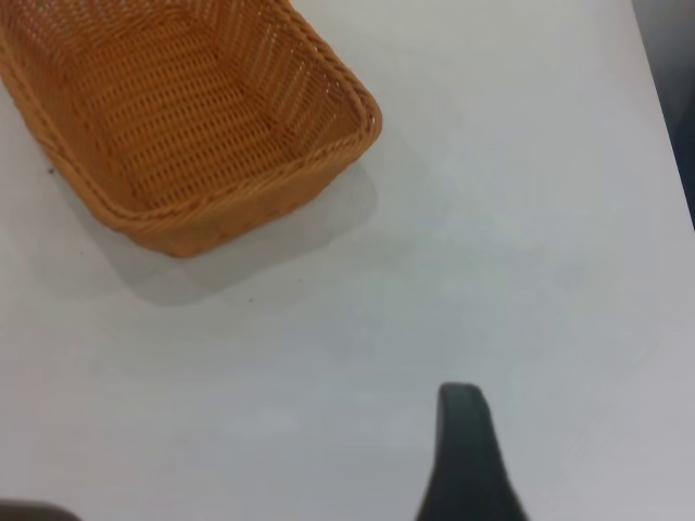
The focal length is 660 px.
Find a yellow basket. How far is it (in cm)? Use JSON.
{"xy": [185, 121], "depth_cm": 54.1}
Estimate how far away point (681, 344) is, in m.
0.487
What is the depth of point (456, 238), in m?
0.518
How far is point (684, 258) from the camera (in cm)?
52.6
